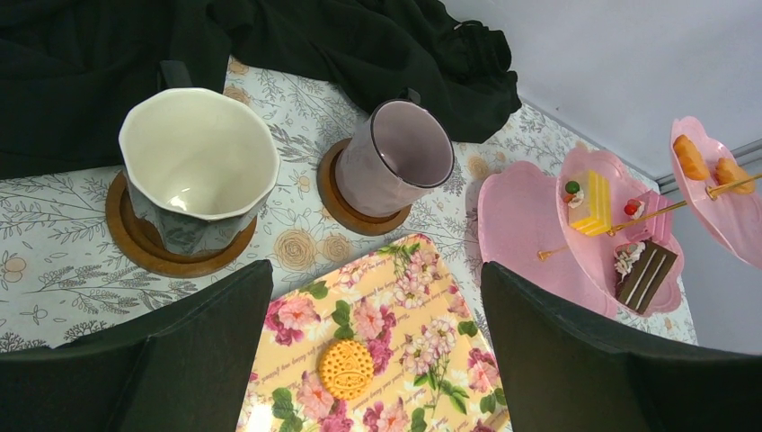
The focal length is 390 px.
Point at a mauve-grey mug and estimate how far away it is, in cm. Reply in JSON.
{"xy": [398, 157], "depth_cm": 40.5}
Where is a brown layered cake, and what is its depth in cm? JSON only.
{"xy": [643, 258], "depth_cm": 38.8}
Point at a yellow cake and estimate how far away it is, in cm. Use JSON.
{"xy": [591, 213], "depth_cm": 39.4}
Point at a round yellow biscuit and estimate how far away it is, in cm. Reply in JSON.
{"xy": [345, 368], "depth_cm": 32.0}
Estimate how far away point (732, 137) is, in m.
0.72
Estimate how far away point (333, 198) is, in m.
0.38
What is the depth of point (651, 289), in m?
0.38
